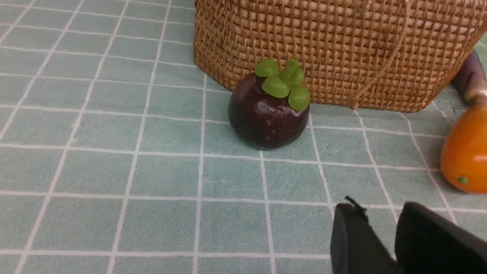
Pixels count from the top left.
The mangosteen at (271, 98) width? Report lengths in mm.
61 mm

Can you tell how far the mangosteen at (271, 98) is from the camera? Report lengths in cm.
25.3 cm

